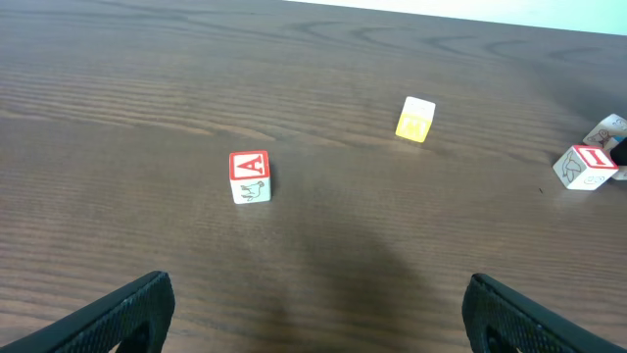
**If I'm looking through this camera, how far away is the surface at (x=121, y=24)?**
44.4 centimetres

**If I'm looking through this camera, how far away is the surface at (x=84, y=177)?**
26.5 centimetres

**If I'm looking through this camera, how far away is the surface at (x=561, y=185)?**
30.3 centimetres

